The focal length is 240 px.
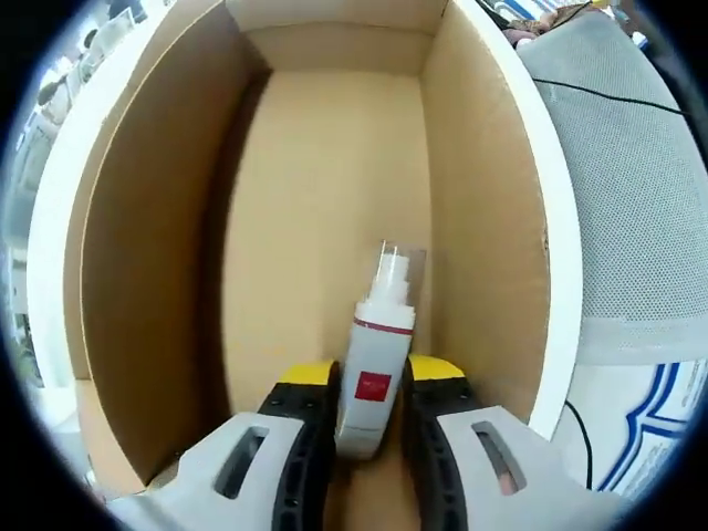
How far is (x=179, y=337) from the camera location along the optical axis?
0.312 ft

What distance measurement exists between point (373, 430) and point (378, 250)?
0.319ft

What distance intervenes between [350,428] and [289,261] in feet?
0.311

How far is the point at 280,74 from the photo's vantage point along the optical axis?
0.469 ft

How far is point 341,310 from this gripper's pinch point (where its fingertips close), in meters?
0.024

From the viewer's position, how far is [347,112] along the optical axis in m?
0.144

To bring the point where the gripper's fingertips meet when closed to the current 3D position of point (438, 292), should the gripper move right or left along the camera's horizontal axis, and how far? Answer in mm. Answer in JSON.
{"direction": "right", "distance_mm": 44}

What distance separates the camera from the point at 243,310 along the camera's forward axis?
0.405 feet

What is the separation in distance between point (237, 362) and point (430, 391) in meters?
0.113

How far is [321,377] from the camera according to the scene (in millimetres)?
87

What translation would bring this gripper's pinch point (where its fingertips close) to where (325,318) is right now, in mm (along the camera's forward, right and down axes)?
(4, -19, -16)

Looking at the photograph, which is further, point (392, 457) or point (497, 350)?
point (392, 457)

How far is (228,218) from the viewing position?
0.128 m

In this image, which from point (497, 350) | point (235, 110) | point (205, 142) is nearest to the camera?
point (497, 350)

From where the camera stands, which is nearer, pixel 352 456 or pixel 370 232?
pixel 352 456

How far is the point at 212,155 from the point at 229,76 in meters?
0.063

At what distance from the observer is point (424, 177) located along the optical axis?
0.143 metres

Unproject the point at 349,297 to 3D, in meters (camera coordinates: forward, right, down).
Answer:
(0.130, -0.009, 0.022)

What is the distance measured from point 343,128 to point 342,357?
14.6cm

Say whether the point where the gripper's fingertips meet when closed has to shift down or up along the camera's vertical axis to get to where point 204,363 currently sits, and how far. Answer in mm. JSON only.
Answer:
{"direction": "down", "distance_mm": 19}

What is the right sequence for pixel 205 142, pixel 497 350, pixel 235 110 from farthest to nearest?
pixel 235 110, pixel 205 142, pixel 497 350

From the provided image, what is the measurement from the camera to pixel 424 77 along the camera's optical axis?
139 mm

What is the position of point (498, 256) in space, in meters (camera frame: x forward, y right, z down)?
(0.074, 0.048, 0.000)

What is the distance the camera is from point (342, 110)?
0.143 metres

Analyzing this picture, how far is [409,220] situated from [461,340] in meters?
0.076

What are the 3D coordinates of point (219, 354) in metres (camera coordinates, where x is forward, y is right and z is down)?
(0.118, -0.091, 0.061)

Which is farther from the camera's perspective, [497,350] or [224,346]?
[224,346]
